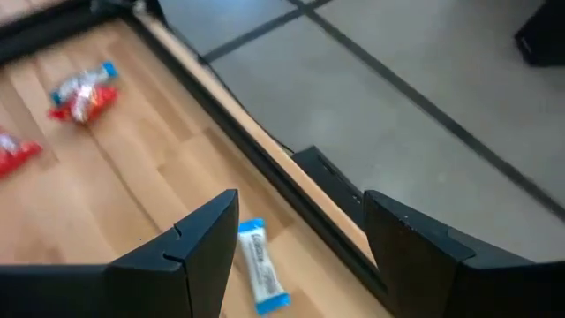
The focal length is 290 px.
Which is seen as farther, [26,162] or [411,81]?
[411,81]

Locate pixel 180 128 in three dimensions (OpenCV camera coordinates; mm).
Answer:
(-136, -39, 389)

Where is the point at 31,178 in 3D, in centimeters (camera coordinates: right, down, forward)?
(-30.6, 2.7, 34.8)

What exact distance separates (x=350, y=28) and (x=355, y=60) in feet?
0.871

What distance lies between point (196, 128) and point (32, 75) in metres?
0.269

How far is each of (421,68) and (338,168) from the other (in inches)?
32.82

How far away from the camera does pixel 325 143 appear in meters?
1.354

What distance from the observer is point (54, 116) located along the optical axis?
1.189ft

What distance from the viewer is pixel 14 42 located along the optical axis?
43.4cm

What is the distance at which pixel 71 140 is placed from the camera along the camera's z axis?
14.75 inches

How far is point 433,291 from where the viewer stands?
0.068 metres

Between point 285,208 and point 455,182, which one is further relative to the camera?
point 455,182

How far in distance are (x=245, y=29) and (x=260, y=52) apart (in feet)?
0.691

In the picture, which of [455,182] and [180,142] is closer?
[180,142]

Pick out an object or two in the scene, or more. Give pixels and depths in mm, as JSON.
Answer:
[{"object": "blue-and-white bar", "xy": [263, 277], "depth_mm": 294}]

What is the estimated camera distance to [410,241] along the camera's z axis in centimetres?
7.7

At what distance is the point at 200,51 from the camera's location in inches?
63.07

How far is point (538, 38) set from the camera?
1.598 m
